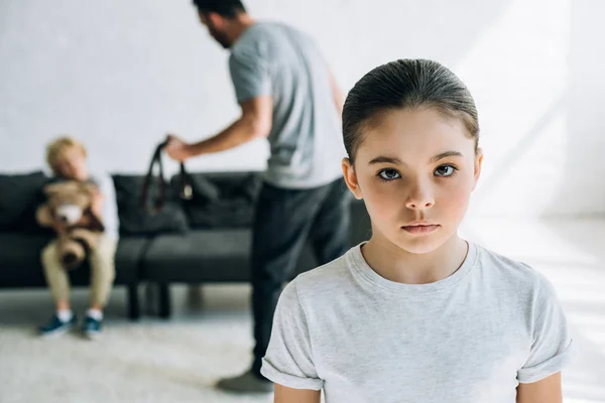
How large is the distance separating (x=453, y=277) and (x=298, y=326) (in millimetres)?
199

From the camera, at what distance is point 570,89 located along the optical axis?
5773mm

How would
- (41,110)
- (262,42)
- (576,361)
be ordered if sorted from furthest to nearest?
1. (41,110)
2. (576,361)
3. (262,42)

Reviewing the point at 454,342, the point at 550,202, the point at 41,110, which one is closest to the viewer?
the point at 454,342

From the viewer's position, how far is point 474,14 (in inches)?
219

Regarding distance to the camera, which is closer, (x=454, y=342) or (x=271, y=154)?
(x=454, y=342)

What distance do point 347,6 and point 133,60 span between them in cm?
169

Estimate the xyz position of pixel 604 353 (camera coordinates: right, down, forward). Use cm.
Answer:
(129, 65, 293)

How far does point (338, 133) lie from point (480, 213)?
3.68 m

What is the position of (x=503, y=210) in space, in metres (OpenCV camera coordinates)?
(1.73, 0.07, 5.93)

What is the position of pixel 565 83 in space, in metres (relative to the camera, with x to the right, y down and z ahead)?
(2.20, -0.99, 5.75)

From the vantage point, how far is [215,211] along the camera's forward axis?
4074 mm

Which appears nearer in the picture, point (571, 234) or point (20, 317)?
point (20, 317)

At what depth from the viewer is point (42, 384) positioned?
286cm

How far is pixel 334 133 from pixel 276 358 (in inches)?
67.1

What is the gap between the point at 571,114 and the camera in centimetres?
581

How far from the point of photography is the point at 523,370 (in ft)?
2.75

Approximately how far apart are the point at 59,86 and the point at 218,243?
2.15m

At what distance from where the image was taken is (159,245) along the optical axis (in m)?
3.71

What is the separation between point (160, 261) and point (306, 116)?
57.3 inches

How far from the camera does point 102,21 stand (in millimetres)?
5008

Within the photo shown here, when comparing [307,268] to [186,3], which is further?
[186,3]

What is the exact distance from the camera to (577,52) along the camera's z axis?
573 centimetres
